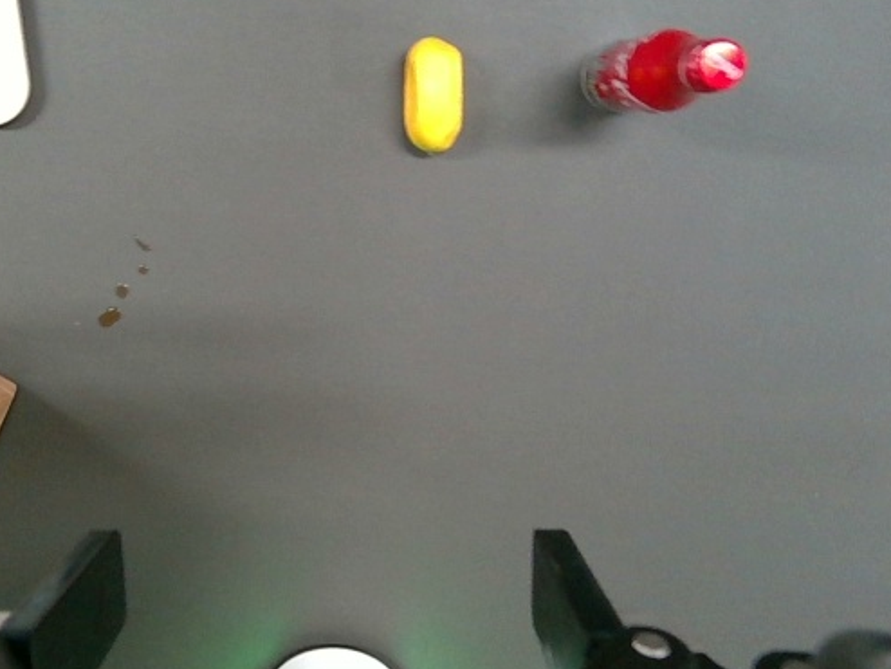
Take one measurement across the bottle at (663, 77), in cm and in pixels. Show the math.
Real span ≈ 4.7 cm
Opposite edges: (663, 31), (663, 110)
Span in pixels = 110 − 31 = 79 px
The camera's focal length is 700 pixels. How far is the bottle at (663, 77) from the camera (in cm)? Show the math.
Distance from the camera = focal length × real span ÷ span in pixels = 700 × 4.7 ÷ 79 = 41.6 cm
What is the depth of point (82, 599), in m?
0.120
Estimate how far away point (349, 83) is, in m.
0.542
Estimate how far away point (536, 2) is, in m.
0.524
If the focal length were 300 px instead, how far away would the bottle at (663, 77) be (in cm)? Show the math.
Distance from the camera = focal length × real span ÷ span in pixels = 300 × 4.7 ÷ 79 = 17.8 cm
